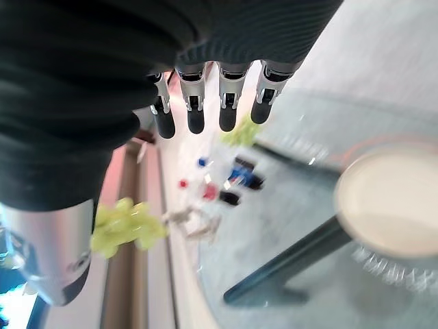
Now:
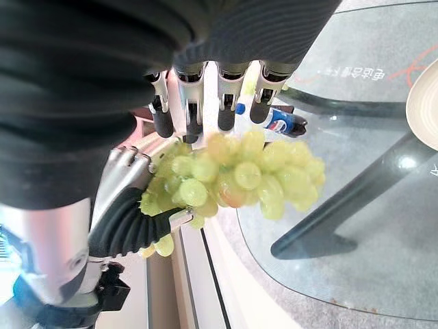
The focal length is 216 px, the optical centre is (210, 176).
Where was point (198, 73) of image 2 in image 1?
on the gripper
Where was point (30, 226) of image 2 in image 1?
on the gripper
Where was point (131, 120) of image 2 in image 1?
on the gripper
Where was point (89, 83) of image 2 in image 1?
on the gripper
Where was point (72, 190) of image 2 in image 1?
on the gripper
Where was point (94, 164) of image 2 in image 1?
on the gripper
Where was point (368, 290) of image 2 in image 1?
out of view
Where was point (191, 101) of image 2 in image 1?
on the gripper
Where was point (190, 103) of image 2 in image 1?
on the gripper
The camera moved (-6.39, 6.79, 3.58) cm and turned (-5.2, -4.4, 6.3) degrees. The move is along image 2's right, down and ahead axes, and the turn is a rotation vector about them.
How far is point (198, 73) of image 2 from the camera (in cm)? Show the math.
Match in image 1: it moves with the camera, so can't triangulate
Depth by eye ≈ 11.7 cm
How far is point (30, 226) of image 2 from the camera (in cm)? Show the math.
Match in image 1: it moves with the camera, so can't triangulate
Depth by eye ≈ 6.5 cm
